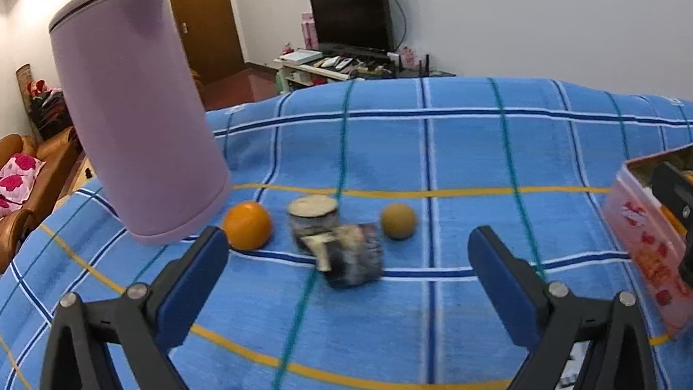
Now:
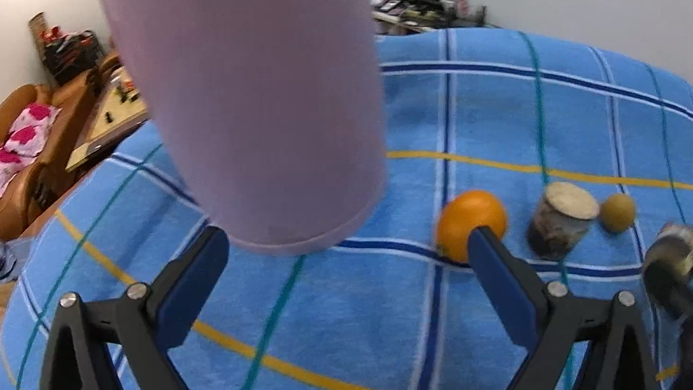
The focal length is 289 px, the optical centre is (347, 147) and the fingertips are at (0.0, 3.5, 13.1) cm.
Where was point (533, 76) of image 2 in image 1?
[341, 117]
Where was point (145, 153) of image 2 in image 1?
[97, 187]
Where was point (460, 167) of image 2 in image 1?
[270, 192]
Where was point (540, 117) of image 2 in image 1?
[343, 149]
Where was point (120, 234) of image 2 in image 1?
[74, 234]
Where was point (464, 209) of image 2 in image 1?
[235, 212]
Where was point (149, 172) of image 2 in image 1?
[98, 199]
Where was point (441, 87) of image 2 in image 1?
[272, 137]
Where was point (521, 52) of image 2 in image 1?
[336, 100]
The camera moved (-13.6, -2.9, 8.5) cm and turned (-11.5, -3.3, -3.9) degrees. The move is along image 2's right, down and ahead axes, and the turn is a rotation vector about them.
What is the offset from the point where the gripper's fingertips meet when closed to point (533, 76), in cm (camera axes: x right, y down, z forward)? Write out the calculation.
In image 1: (341, 117)
Lens distortion: too large to triangulate
Depth by eye ≈ 19.3 cm
Right of the camera ≈ 15.0 cm
Down from the camera ≈ -5.7 cm
Offset = (right, down, depth) − fingertips = (15.0, -5.7, 19.3) − (0.0, 3.5, 13.1) = (15.0, -9.2, 6.2) cm
Would the fingertips close on that exact spot? no
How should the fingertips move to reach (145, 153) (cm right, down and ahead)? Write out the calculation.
In image 1: (97, 187)
Lens distortion: too large to triangulate
Depth by eye ≈ 20.1 cm
Right of the camera ≈ -17.1 cm
Down from the camera ≈ 0.5 cm
Offset = (right, down, depth) − fingertips = (-17.1, 0.5, 20.1) − (0.0, 3.5, 13.1) = (-17.1, -3.0, 7.0) cm
Would the fingertips close on that exact spot? no
